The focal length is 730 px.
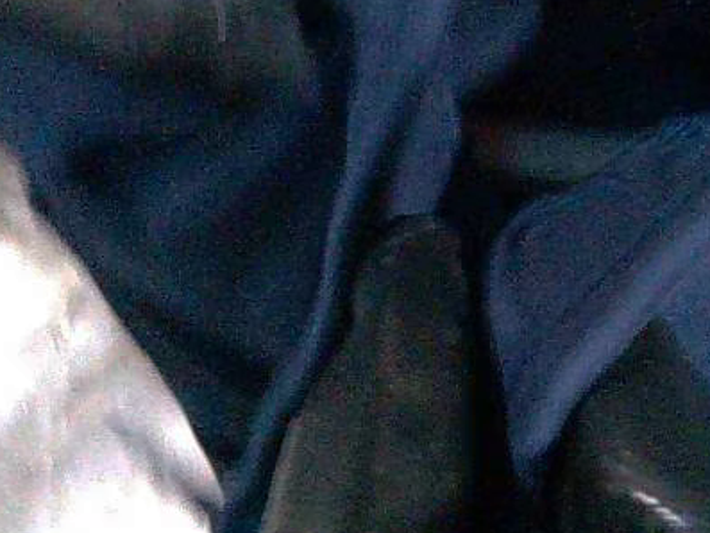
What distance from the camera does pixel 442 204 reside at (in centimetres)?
9.8

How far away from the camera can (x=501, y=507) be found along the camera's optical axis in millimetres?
62

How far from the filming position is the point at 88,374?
0.893 m

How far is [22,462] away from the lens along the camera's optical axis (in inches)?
32.71

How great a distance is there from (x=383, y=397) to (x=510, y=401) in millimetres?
11

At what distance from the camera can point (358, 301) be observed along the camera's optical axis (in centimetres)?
6.9

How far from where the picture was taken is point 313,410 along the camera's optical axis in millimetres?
63

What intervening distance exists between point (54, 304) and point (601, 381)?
961 millimetres

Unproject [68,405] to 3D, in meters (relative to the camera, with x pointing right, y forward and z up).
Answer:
(-0.319, 0.870, -0.154)

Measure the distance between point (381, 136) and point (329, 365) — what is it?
35 mm

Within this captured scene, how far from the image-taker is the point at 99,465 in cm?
83.8

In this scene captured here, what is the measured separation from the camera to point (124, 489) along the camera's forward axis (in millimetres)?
828

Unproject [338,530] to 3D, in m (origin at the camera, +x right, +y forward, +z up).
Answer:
(-0.001, 0.055, -0.019)

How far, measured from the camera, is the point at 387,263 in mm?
70

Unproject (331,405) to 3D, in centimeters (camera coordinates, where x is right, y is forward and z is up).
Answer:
(-0.2, 6.1, -1.1)
